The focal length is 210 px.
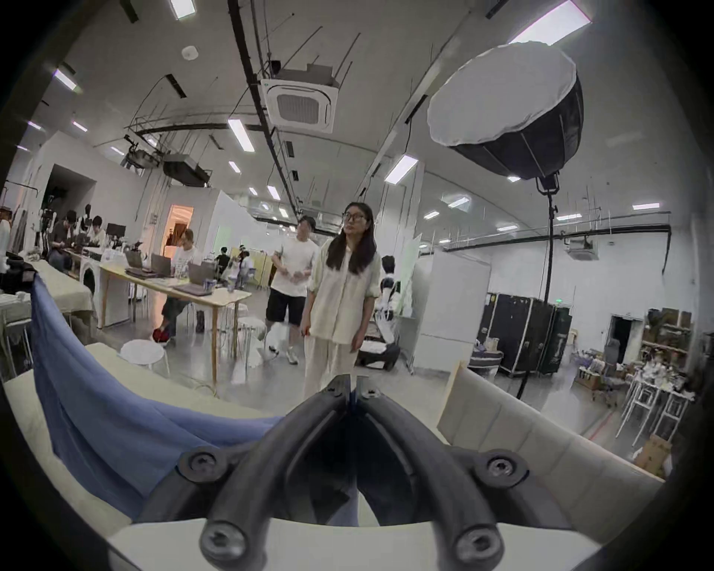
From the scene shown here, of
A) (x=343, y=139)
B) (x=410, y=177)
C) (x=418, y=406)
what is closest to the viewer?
(x=418, y=406)

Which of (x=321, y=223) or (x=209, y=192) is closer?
(x=209, y=192)

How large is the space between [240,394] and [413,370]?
7.504 ft

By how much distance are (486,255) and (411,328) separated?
5.816m

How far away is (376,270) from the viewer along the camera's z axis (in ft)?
4.226

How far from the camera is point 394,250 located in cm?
570.6

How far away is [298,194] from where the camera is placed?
7731mm

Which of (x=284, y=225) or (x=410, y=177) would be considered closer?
(x=410, y=177)

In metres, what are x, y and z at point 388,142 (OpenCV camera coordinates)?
(0.661, -3.033, 3.785)

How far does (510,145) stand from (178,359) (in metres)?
2.798

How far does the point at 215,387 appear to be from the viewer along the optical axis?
1386 millimetres

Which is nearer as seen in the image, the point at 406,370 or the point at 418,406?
the point at 418,406

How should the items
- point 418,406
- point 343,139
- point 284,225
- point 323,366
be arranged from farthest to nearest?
1. point 284,225
2. point 343,139
3. point 418,406
4. point 323,366

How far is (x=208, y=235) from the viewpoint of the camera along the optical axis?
5353 millimetres

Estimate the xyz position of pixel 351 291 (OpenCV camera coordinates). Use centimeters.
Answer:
(-3.0, 3.4, 123.9)

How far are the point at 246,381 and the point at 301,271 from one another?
132.4 centimetres

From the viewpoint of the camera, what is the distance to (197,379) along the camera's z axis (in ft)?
4.509

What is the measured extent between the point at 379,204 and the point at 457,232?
2.930 meters

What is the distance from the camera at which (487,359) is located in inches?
119.53

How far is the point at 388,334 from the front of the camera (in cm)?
286.9

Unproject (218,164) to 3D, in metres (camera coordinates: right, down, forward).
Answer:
(-4.749, -4.167, 5.478)

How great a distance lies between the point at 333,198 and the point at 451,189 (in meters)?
4.344

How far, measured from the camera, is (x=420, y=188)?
5.638 metres
